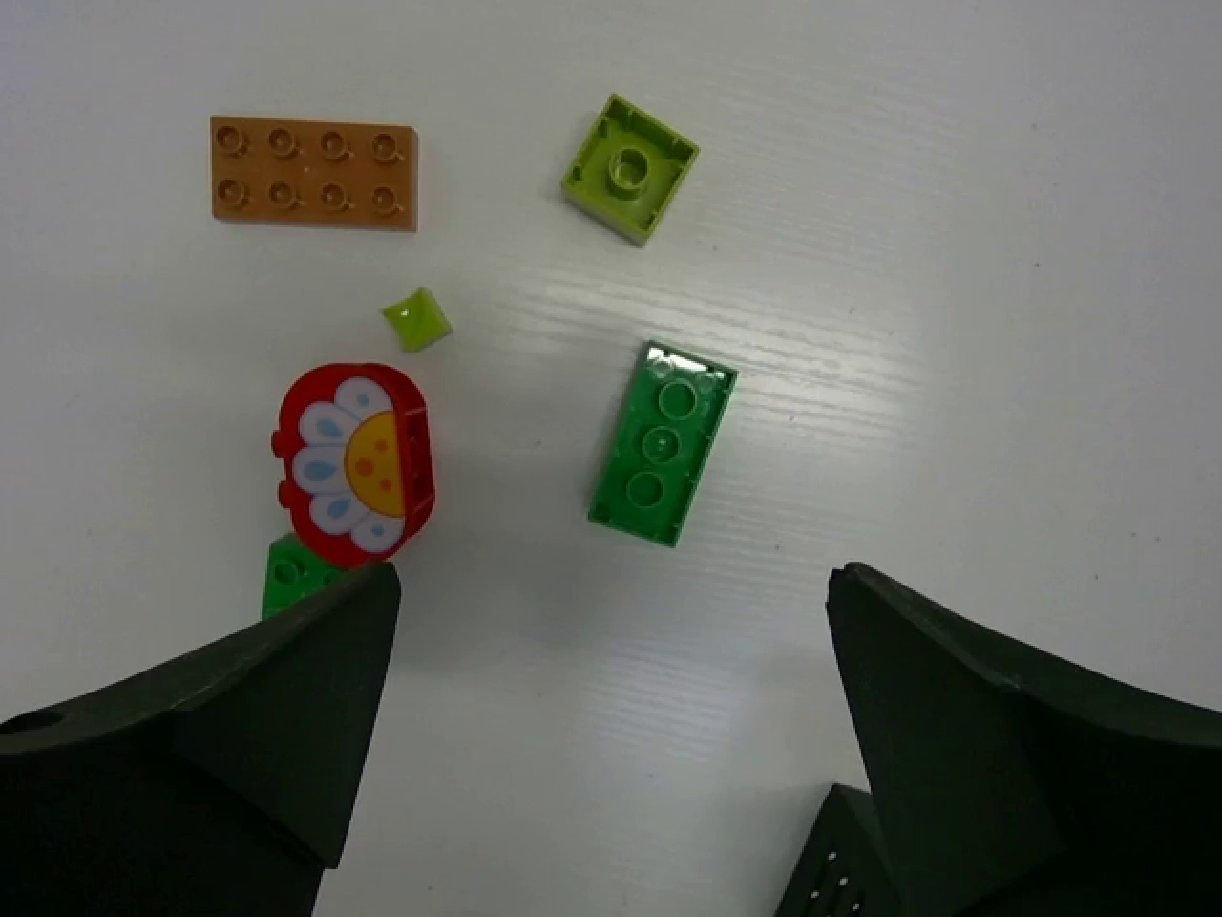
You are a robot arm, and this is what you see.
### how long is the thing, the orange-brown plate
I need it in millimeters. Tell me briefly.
Approximately 66 millimetres.

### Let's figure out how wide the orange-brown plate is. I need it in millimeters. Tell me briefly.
Looks like 32 millimetres.

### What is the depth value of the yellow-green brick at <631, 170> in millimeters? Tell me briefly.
238 millimetres or so.

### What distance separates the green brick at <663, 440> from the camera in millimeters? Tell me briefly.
That's 258 millimetres.

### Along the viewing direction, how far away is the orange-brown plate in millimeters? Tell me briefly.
238 millimetres, roughly.

